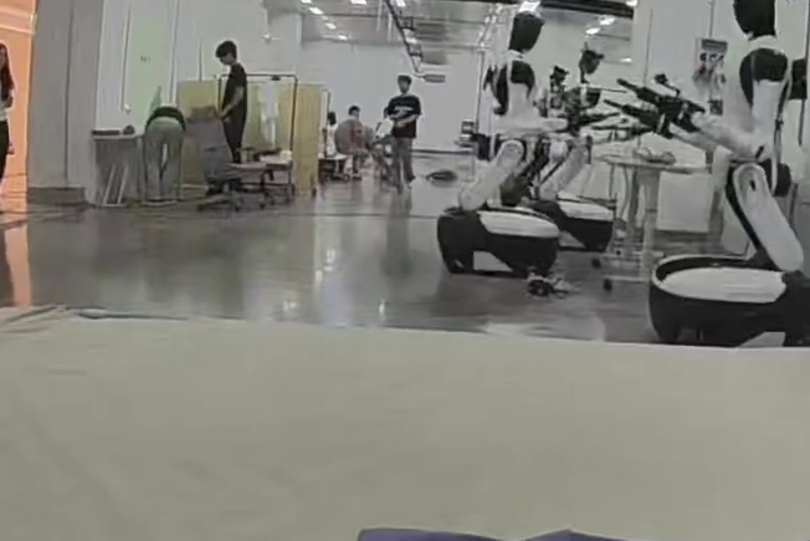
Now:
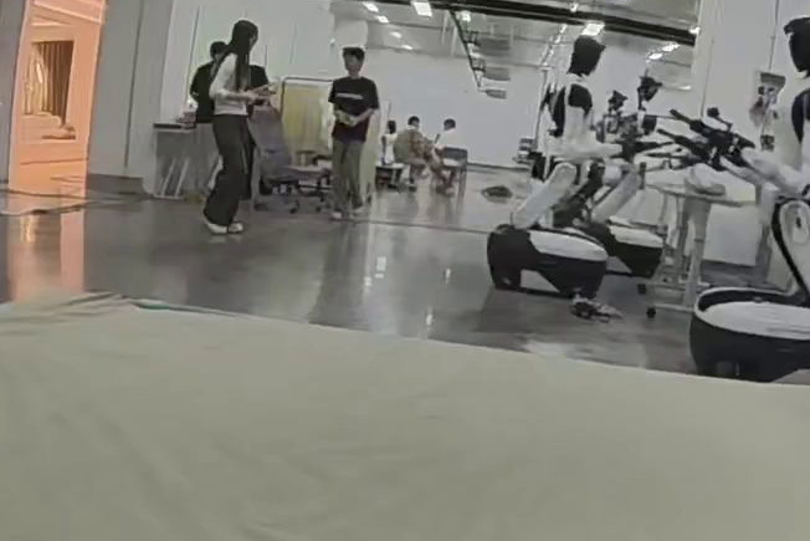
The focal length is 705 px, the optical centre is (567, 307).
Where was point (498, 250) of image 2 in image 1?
[448, 234]
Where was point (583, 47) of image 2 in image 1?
[522, 24]
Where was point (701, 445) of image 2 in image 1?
[684, 417]
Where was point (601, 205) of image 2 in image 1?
[549, 182]
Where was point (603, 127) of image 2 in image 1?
[546, 103]
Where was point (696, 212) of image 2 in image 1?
[646, 181]
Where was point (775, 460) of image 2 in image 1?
[763, 427]
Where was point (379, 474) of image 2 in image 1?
[349, 475]
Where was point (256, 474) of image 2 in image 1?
[217, 486]
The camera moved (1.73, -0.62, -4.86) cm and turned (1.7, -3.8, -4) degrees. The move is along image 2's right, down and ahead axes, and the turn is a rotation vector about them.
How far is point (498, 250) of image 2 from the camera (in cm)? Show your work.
In image 1: (448, 234)
Lens distortion: small
With the camera's turn undone = (448, 234) rotated by (-1.7, 3.8, 4) degrees = (500, 249)
Parallax in x = 500 - 498 = 2 px, too small to triangulate
Estimated depth ~ 414.7 cm
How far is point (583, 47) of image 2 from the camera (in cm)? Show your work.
In image 1: (522, 24)
Lens distortion: too large to triangulate
Estimated depth ~ 411.0 cm
